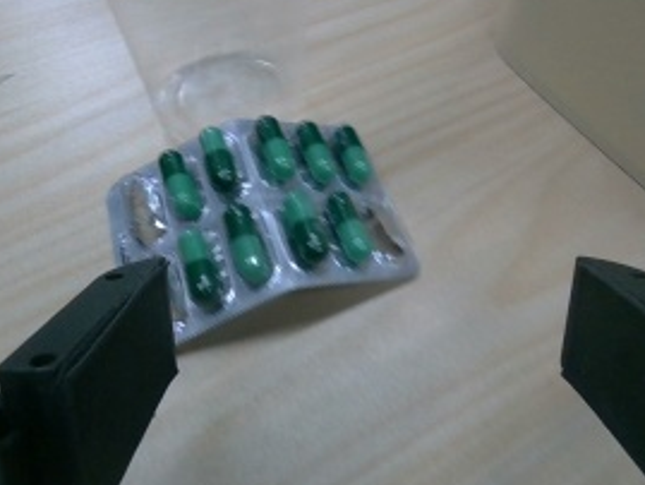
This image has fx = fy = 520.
distance camera pixel x=41, y=75 -> Approx. 18.3cm.
distance camera pixel x=569, y=27 -> Approx. 16.1cm.
How long would a straight line from pixel x=502, y=130 to pixel x=300, y=373 be? -> Approx. 10.6cm.
Using depth, how far is pixel x=41, y=75 from pixel x=202, y=454? -> Approx. 14.4cm.
How far is pixel x=356, y=171 from me, looking through this camera? -> Approx. 15.0cm.
